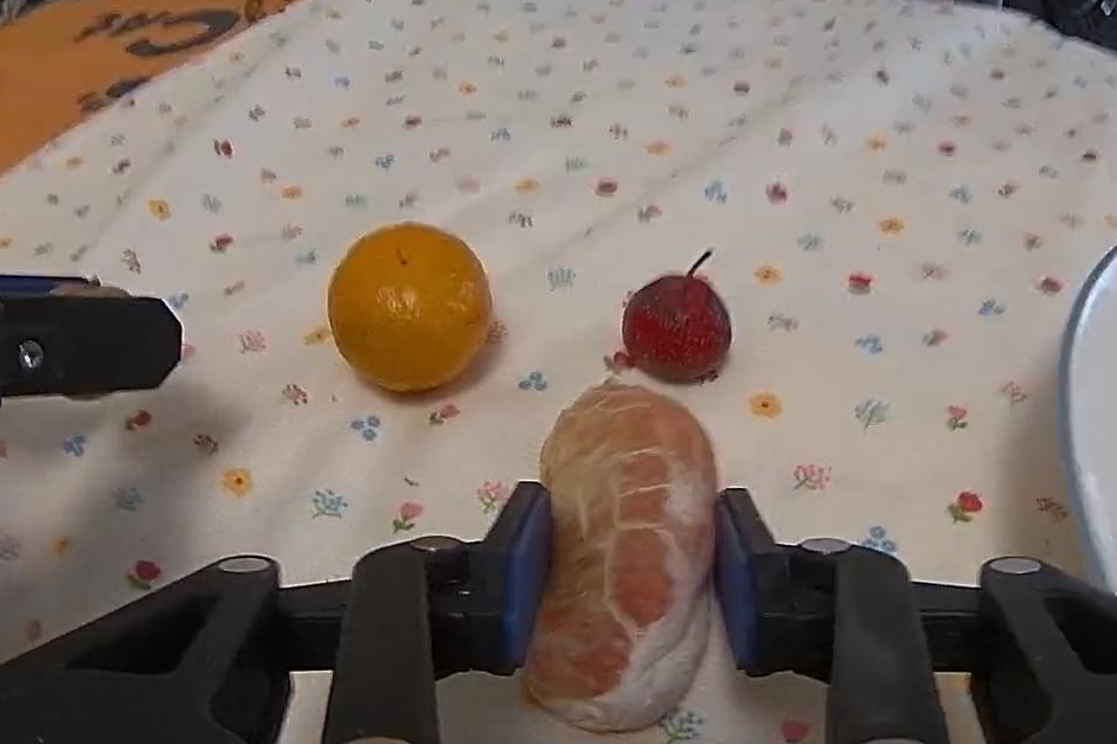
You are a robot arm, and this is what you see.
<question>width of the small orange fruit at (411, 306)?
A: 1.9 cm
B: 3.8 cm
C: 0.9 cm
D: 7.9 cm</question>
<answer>B</answer>
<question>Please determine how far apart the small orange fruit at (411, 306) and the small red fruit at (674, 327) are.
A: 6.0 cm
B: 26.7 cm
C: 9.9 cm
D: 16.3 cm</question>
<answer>A</answer>
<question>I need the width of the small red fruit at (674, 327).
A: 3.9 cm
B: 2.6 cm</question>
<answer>B</answer>
